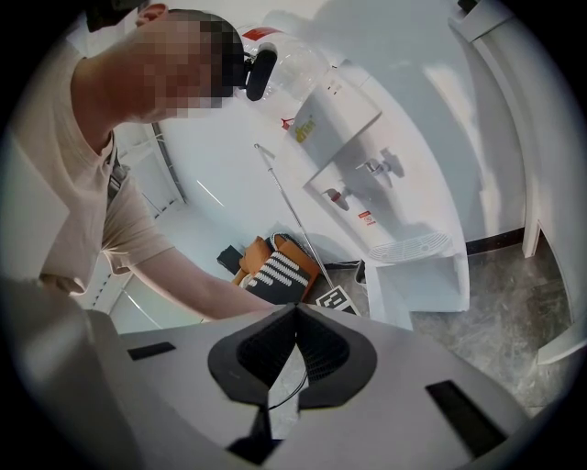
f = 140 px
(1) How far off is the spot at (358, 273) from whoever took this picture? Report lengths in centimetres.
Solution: 70.2 cm
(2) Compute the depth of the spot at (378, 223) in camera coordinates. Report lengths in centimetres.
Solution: 32.9 cm
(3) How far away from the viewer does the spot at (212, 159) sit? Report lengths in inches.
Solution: 39.3 in
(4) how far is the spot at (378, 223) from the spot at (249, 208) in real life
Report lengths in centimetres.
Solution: 121.0 cm
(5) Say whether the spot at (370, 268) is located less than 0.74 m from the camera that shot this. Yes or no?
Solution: Yes
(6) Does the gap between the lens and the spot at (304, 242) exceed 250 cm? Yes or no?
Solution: No
